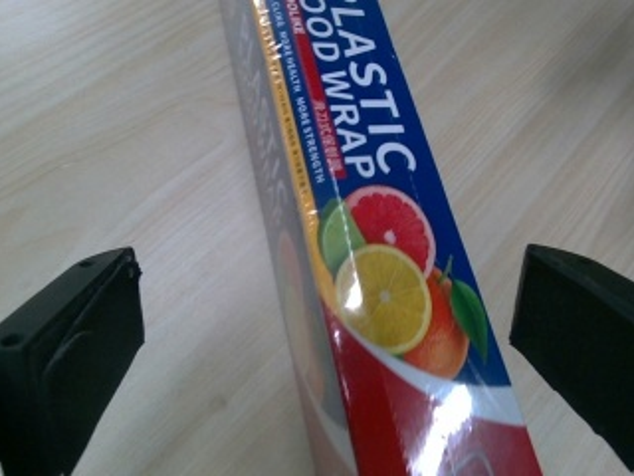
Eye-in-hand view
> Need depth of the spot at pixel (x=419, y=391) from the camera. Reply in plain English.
The distance from the camera to the spot at pixel (x=419, y=391) is 11.8 centimetres.
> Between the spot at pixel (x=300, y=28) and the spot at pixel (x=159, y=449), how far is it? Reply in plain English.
In the real scene, the spot at pixel (x=159, y=449) and the spot at pixel (x=300, y=28) are separated by 15.6 centimetres, point to point.
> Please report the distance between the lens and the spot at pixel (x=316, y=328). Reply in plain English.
The spot at pixel (x=316, y=328) lies at roughly 12.9 centimetres from the camera.
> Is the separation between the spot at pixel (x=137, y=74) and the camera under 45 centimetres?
yes
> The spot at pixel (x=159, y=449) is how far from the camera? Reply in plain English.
The spot at pixel (x=159, y=449) has a depth from the camera of 14.6 centimetres.
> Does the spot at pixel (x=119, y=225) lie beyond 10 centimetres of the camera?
yes
